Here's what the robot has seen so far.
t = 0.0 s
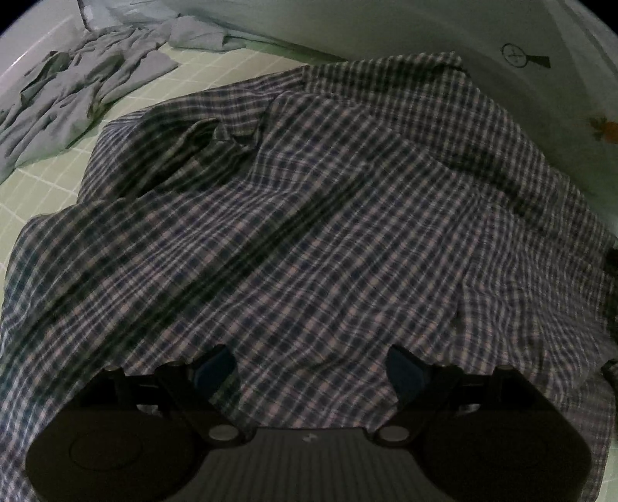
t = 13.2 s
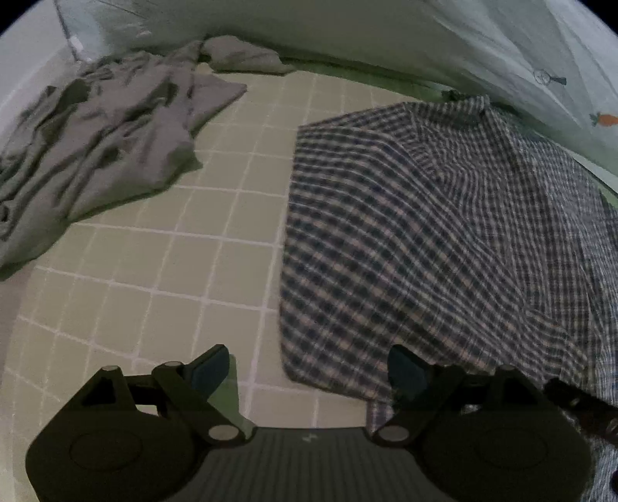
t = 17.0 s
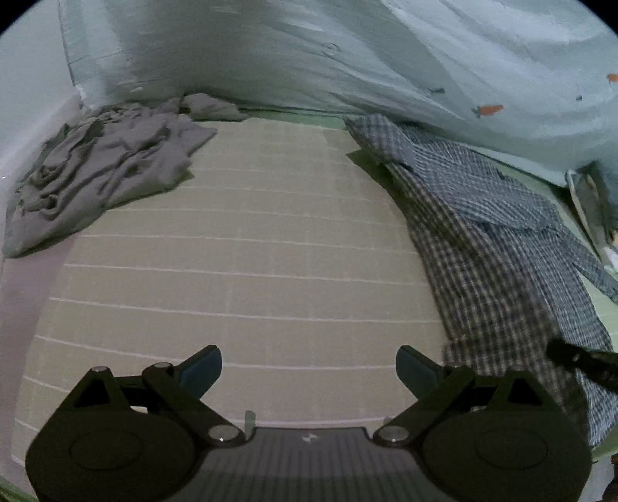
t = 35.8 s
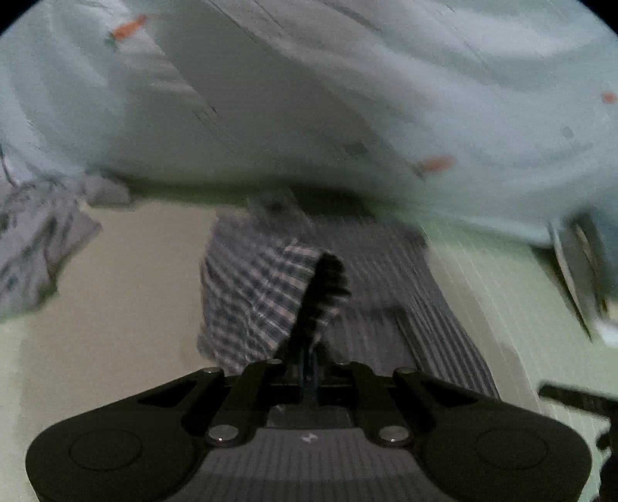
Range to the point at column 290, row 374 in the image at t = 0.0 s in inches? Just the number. 6.2
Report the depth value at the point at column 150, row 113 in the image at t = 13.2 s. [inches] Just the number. 8.8
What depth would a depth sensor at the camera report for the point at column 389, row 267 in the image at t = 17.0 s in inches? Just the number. 12.4
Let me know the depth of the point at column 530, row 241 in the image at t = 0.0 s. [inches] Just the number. 8.6
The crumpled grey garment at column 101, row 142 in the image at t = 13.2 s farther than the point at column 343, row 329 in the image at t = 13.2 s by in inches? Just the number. 1.4
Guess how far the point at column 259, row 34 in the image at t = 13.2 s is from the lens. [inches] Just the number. 11.4
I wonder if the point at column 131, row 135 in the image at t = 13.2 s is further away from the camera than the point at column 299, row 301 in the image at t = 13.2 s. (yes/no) Yes.
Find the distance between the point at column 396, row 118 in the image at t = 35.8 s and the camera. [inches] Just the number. 12.7
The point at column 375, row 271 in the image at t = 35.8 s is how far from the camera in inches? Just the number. 13.0
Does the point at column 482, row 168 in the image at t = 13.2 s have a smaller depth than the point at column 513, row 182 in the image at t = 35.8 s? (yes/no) Yes.
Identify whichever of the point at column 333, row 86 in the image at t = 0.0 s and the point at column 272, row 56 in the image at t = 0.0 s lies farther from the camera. point at column 272, row 56 in the image at t = 0.0 s
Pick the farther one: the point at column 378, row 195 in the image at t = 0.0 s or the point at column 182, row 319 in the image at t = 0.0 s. point at column 378, row 195 in the image at t = 0.0 s
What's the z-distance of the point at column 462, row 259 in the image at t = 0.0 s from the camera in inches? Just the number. 7.5
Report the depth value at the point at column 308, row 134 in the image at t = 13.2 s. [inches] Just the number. 9.6
